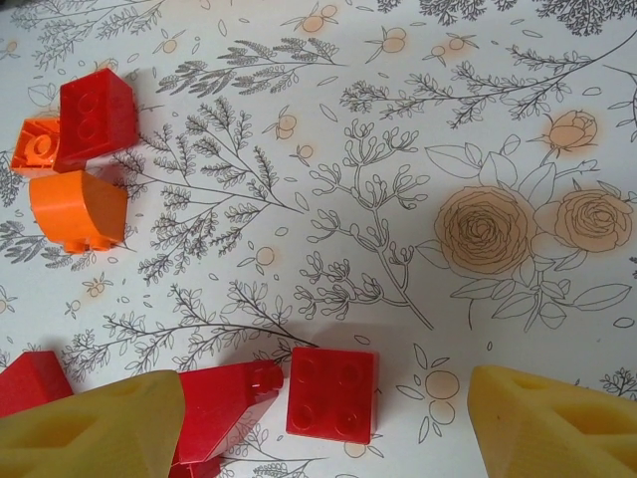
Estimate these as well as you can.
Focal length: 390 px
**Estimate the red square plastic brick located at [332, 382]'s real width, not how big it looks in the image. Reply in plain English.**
The estimated width of the red square plastic brick located at [332, 382] is 1.2 inches.

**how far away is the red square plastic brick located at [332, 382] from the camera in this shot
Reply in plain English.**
The depth of the red square plastic brick located at [332, 382] is 5.6 inches.

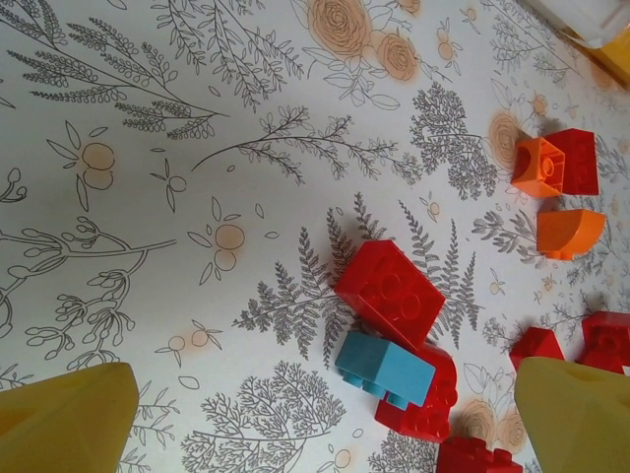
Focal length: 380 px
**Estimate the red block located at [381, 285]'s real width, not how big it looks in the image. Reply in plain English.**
The estimated width of the red block located at [381, 285] is 1.4 inches.

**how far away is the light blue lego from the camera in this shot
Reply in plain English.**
The depth of the light blue lego is 6.6 inches.

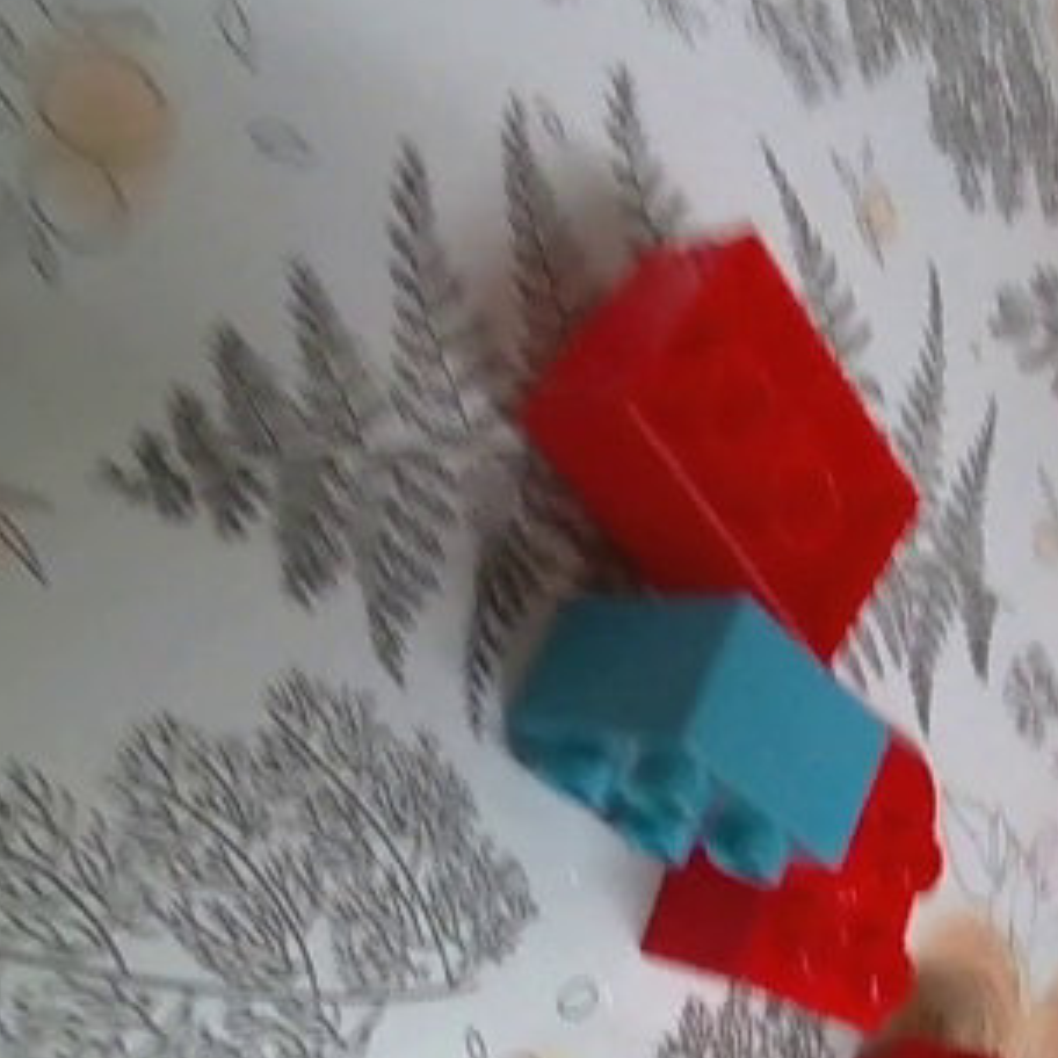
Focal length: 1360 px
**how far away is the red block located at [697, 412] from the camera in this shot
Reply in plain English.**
The depth of the red block located at [697, 412] is 6.3 inches.

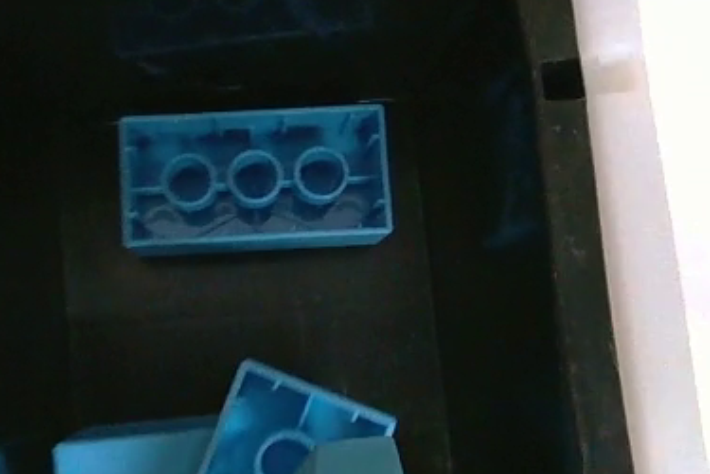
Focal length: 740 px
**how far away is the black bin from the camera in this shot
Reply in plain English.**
The depth of the black bin is 6.8 inches.

